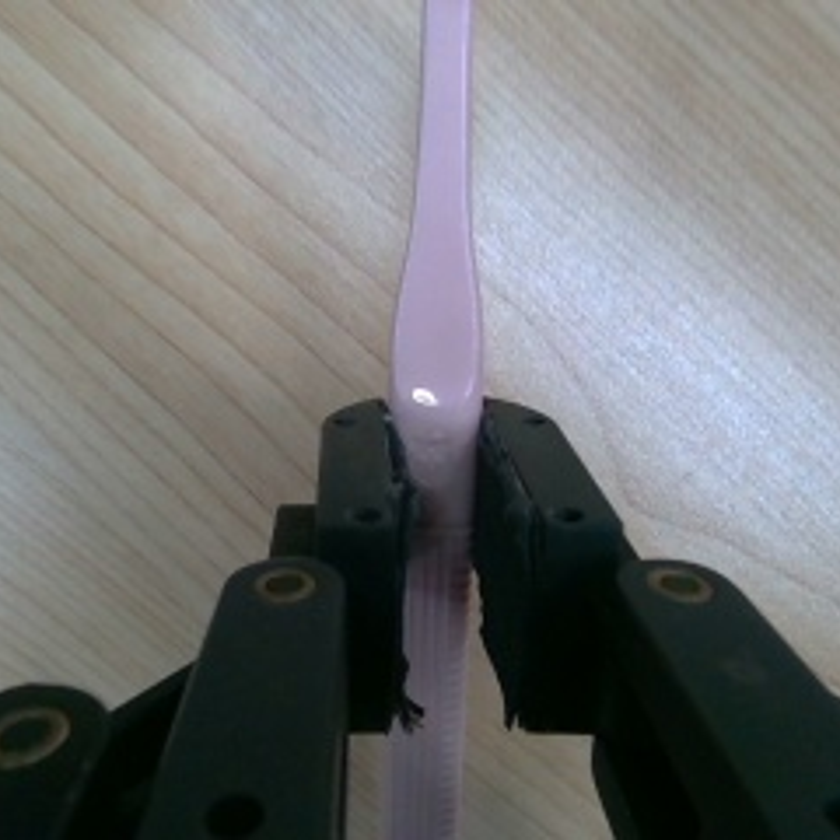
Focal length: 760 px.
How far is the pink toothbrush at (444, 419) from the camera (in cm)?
10.0
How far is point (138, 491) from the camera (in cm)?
15.3
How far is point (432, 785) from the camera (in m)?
0.105
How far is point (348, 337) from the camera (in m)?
0.149
